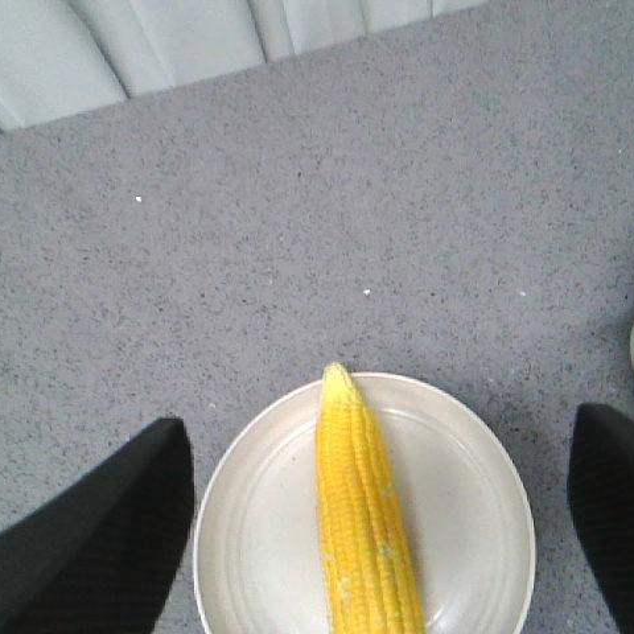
To center the cream plate at <464, 498> on the tool axis, the gripper moves 0.057 meters to the right and 0.193 meters down.
The horizontal and vertical correction to target the corn at <370, 577> is 0.000 meters to the left and 0.196 meters down.
For the fingertips to be even with the cream plate at <464, 498>, the arm must advance 0.223 meters.
